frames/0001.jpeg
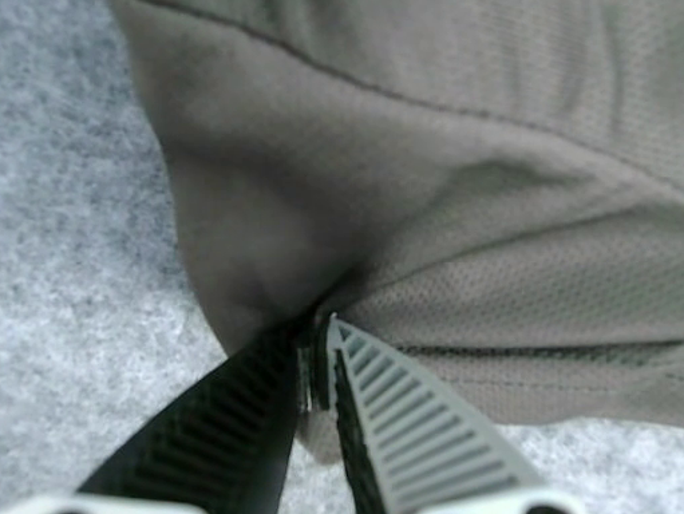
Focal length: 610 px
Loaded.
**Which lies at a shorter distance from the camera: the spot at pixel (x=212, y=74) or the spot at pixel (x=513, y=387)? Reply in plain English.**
The spot at pixel (x=212, y=74) is in front.

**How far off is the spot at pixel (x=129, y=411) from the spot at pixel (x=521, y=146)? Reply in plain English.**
Somewhere around 9.9 centimetres.

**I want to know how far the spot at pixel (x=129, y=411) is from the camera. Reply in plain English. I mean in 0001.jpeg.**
It's 13.5 centimetres away.

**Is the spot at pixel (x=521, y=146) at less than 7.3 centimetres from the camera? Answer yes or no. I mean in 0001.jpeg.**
no

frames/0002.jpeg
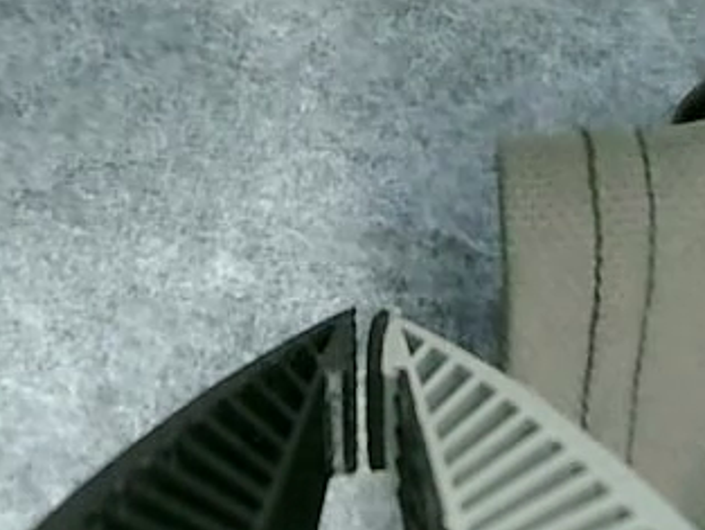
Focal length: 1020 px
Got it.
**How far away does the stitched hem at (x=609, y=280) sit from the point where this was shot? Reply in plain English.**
Around 14.3 centimetres.

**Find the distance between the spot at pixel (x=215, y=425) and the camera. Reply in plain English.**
About 10.7 centimetres from the camera.

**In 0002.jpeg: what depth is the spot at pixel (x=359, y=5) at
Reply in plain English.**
15.6 centimetres, roughly.

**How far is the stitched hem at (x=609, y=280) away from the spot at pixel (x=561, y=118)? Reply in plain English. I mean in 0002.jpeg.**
My estimate is 2.9 centimetres.

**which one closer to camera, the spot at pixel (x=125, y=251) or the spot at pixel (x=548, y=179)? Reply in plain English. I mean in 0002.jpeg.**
The spot at pixel (x=548, y=179), it seems.

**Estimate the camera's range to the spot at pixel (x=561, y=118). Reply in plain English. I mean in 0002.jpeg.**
About 15.8 centimetres.

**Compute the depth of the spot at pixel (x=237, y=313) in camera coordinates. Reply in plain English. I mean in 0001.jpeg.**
About 12.4 centimetres from the camera.

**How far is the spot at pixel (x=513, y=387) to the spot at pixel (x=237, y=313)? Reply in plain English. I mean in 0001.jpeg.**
My estimate is 5.9 centimetres.

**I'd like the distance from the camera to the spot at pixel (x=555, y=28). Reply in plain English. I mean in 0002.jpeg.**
About 15.6 centimetres.

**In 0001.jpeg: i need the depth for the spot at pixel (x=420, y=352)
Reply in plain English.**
Depth: 12.6 centimetres.

